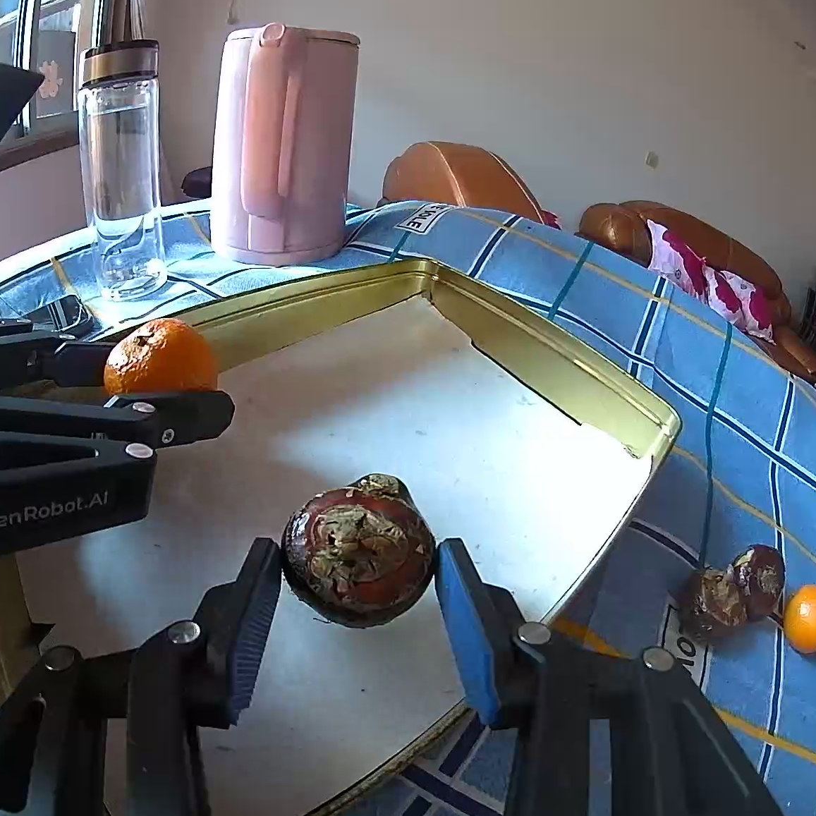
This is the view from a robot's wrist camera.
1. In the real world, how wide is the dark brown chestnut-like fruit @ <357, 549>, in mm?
~41 mm
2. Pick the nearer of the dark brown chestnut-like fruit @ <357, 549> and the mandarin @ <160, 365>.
The dark brown chestnut-like fruit
